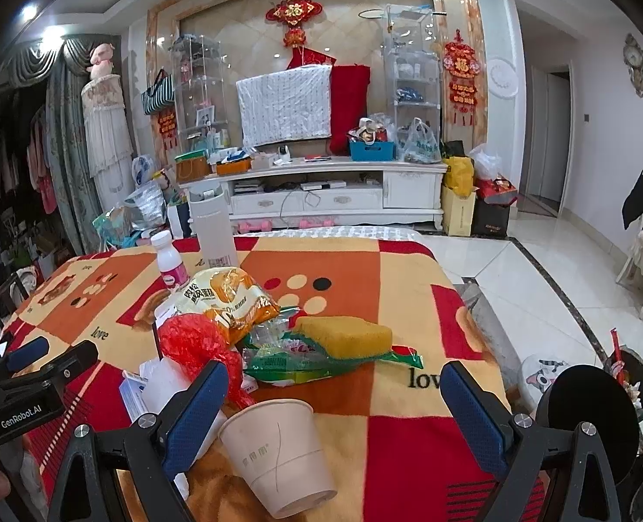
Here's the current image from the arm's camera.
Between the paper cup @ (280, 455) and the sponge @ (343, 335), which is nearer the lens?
The paper cup is closer.
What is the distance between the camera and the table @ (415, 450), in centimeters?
18.0 cm from the camera.
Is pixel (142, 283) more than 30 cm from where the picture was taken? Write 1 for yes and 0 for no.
1
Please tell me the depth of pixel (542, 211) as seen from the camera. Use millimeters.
Roughly 2307 mm from the viewpoint.
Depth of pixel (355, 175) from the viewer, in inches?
Maybe 74.9 in.
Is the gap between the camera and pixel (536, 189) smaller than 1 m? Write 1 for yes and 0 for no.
0
